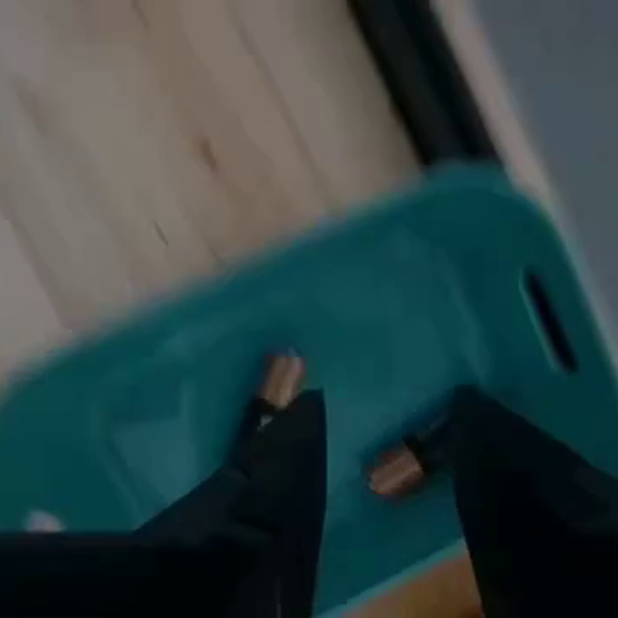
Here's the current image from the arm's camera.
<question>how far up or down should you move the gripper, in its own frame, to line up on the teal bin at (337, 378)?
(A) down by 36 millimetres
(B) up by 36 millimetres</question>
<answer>A</answer>
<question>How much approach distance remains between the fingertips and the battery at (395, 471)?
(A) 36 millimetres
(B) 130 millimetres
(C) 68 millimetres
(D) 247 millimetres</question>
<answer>C</answer>
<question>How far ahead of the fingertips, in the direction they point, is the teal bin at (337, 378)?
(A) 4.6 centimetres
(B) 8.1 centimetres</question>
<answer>B</answer>
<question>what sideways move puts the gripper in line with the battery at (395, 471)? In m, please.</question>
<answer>right by 0.015 metres</answer>
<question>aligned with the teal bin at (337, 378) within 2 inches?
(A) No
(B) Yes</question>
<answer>B</answer>
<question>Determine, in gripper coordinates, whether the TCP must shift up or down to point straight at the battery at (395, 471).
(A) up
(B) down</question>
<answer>B</answer>
